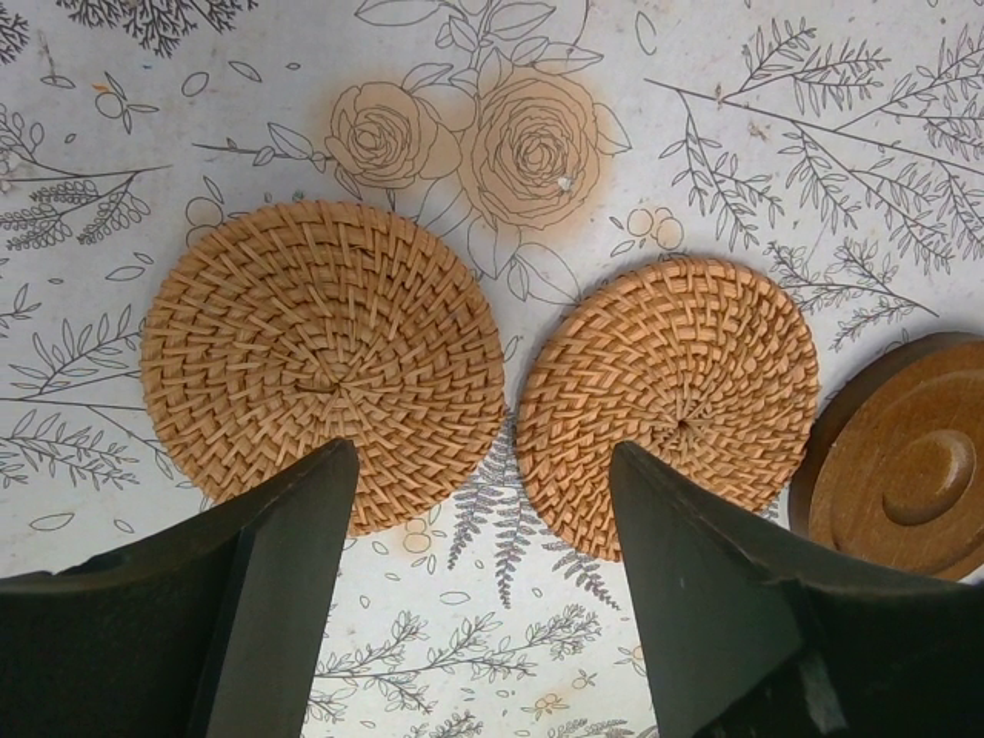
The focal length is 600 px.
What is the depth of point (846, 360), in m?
0.207
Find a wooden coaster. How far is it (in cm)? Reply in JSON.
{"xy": [886, 491], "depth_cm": 22.3}
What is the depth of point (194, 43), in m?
0.138
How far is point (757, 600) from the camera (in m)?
0.068
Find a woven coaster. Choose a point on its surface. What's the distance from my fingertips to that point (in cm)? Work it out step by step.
Where the fingertips would meet: pixel (480, 452), depth ≈ 14.9 cm
Woven coaster: pixel (315, 322), depth ≈ 15.9 cm
Forward = object depth - fingertip depth = 15.9 - 14.9 = 1.0 cm
Right of the fingertips ≈ -4.4 cm
Down from the fingertips ≈ -3.3 cm
Total distance = √(forward² + right² + down²) = √(1.0² + (-4.4)² + (-3.3)²) = 5.6 cm
